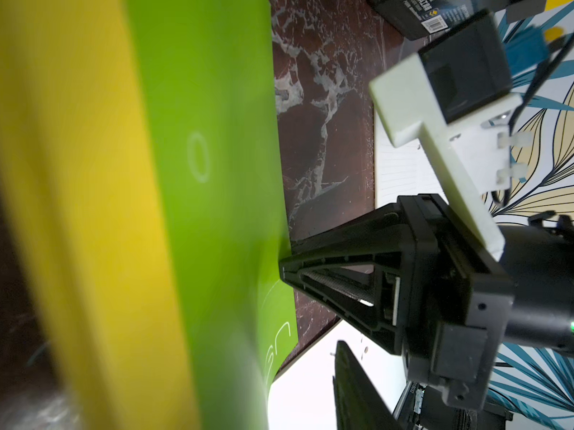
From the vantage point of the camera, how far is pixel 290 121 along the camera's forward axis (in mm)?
169

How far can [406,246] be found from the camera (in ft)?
0.366

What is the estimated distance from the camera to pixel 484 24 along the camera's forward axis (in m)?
0.089

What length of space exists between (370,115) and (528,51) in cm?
17.1

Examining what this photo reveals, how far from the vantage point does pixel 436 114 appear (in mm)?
101

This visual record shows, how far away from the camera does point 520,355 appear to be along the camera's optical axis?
1.933 feet

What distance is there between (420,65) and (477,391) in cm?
12.8

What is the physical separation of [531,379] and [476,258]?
0.803 m

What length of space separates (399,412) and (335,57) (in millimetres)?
481

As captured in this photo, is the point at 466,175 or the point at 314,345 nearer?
the point at 466,175

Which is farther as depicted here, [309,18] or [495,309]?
[309,18]

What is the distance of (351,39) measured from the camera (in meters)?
0.221

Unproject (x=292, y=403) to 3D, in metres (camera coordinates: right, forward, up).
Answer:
(0.005, 0.187, -0.137)

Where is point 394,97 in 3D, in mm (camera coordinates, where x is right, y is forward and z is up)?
(47, 104, 48)

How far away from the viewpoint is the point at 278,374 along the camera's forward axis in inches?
6.87

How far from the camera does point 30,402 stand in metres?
0.083

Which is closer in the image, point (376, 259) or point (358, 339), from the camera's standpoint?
point (376, 259)
